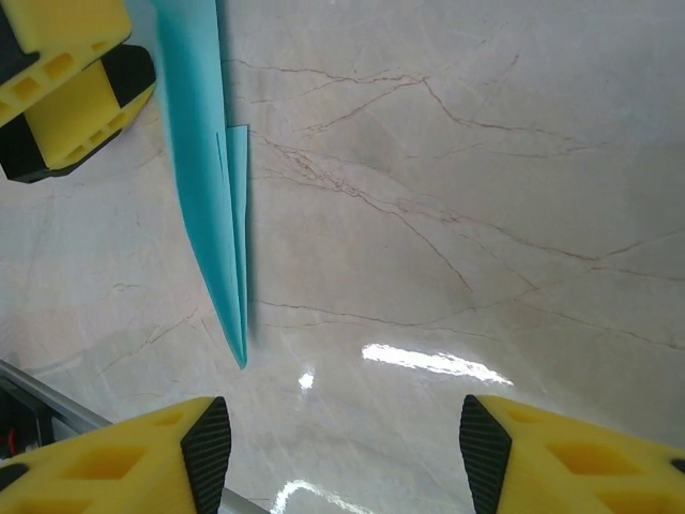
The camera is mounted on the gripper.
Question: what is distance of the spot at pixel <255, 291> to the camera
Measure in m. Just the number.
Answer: 0.167

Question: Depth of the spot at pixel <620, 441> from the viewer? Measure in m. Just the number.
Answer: 0.067

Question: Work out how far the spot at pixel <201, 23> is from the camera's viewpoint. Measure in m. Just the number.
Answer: 0.163

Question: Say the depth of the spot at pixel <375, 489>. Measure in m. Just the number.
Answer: 0.142

